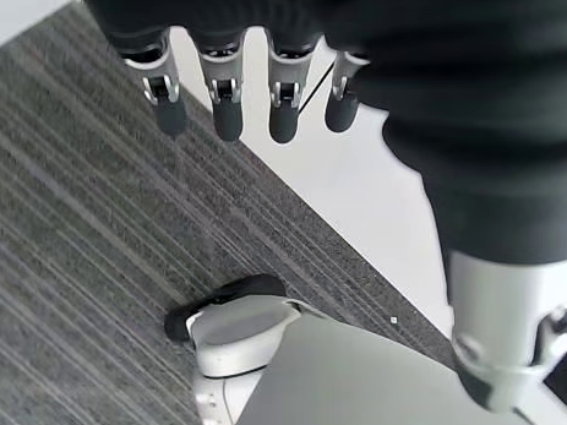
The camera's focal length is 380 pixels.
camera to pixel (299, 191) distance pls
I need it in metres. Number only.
0.696
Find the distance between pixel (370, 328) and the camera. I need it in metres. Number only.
0.658
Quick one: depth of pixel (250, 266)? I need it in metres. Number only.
0.631
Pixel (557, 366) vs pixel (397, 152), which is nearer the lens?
pixel (397, 152)
